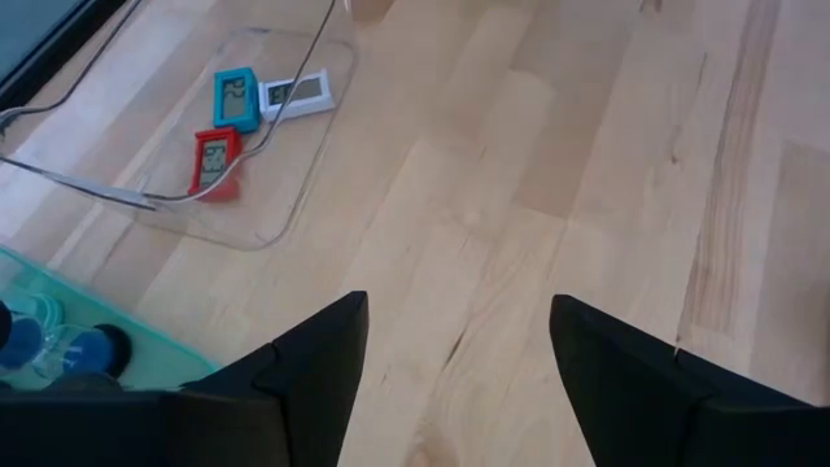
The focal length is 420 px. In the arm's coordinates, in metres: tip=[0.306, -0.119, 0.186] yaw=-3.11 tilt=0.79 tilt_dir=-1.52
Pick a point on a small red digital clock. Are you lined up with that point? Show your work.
Small red digital clock: at (217, 142)
Spot straight below the gripper: (440, 388)
Error right in the picture ~ -0.189 m
Error up in the picture ~ 0.199 m
Picture right, in the arm's axes = (cos(yaw), sin(yaw)) = (cos(-3.11), sin(-3.11)) = (-1.000, -0.032)
Picture up, in the arm's axes = (-sin(yaw), cos(yaw)) = (0.032, -1.000)
Move = error right * picture right + error up * picture up = -0.189 * (-1.000, -0.032) + 0.199 * (0.032, -1.000) = (0.195, -0.193) m
Goal = tip + move = (0.306, -0.119) + (0.195, -0.193) = (0.501, -0.312) m
Length of the move = sqrt(0.195**2 + (-0.193)**2) = 0.274 m
Lined up (within 0.02 m)? 0.274 >= 0.02, so no
